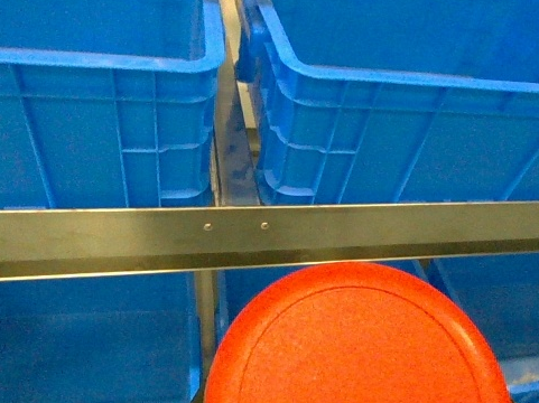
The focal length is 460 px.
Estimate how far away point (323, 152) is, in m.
0.41
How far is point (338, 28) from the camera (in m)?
0.61
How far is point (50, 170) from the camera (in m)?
0.36
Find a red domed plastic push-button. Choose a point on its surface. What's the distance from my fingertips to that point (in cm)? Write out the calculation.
Where the fingertips would meet: at (330, 314), depth ~ 10.0 cm
Red domed plastic push-button: at (351, 366), depth ~ 6.6 cm
Ahead = object depth - fingertip depth = 6.6 - 10.0 = -3.4 cm
Right of the fingertips ~ 0.0 cm
Down from the fingertips ~ 0.0 cm
Straight-line distance = sqrt(ahead**2 + right**2 + down**2) = sqrt((-3.4)**2 + 0.0**2 + 0.0**2) = 3.4 cm
